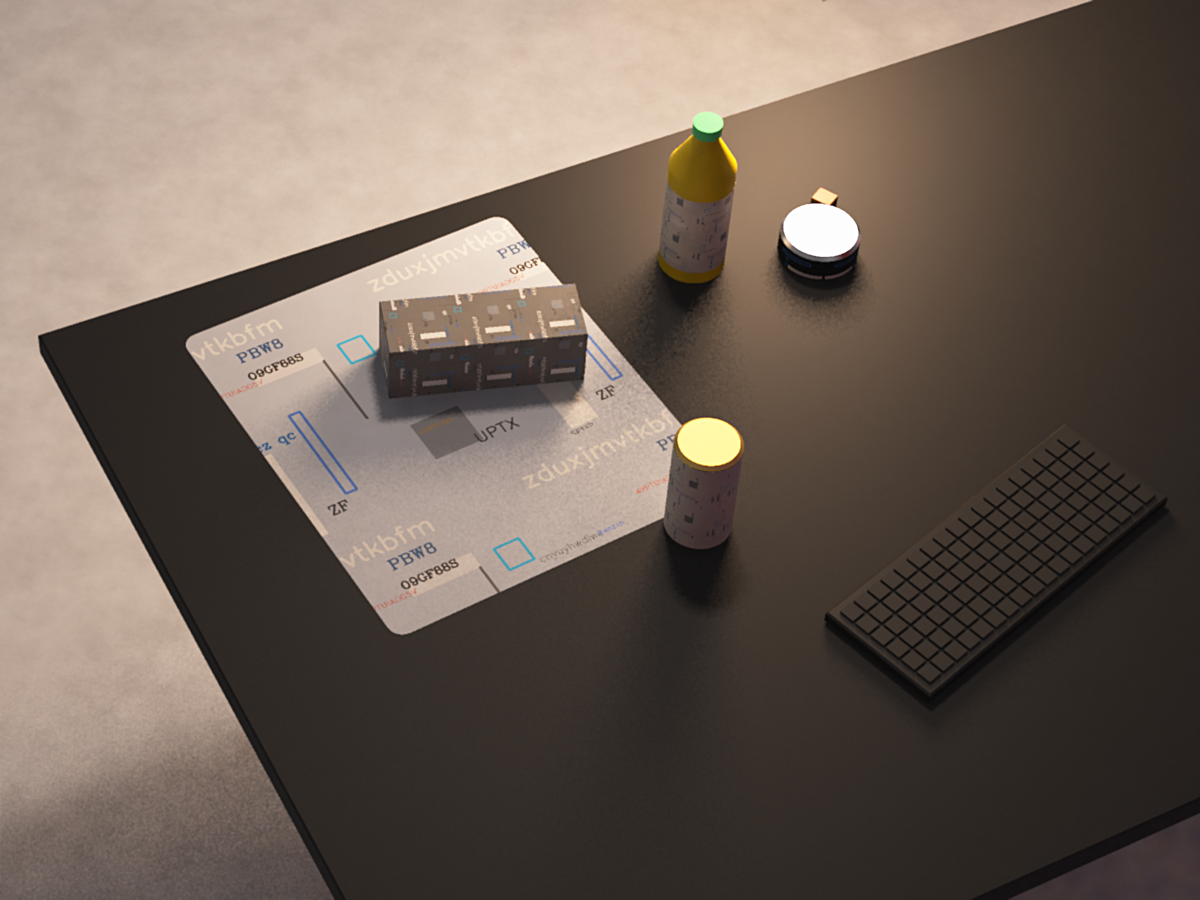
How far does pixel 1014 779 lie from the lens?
2534mm

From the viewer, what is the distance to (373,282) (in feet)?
9.495

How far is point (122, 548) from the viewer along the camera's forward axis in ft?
11.192

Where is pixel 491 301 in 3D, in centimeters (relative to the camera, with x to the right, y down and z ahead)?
(-10.8, -14.7, 279.4)

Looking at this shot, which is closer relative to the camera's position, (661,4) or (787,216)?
(787,216)

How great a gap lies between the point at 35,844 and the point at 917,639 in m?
1.089

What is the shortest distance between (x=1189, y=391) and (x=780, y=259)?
0.442 metres

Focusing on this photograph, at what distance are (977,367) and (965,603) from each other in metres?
0.323

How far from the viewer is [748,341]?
9.426ft

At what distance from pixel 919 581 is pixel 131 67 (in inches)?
69.70

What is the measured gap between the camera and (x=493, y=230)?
9.696ft

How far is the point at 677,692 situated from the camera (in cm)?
257.4

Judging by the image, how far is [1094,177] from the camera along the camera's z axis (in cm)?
306.9

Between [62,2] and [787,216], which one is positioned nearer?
[787,216]

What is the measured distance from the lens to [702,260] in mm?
2899

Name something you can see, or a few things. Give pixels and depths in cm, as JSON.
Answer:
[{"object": "box", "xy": [482, 340], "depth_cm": 275.8}]

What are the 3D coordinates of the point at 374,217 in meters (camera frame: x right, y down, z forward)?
(-0.306, -0.315, 3.815)

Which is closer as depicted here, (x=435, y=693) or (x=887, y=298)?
(x=435, y=693)
